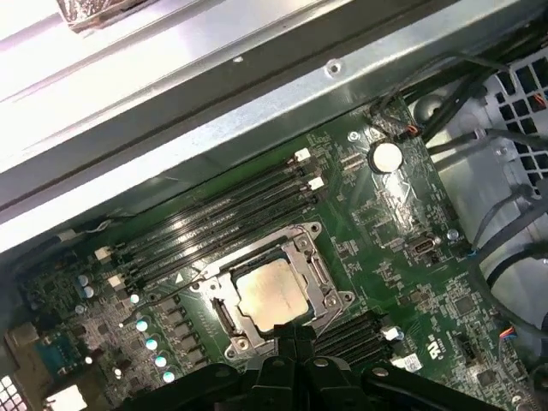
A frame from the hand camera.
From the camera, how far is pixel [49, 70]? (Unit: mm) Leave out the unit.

250

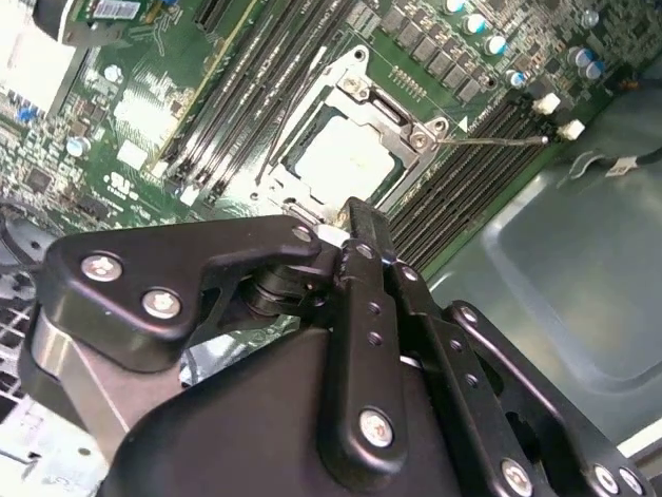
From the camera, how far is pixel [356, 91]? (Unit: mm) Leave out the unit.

212

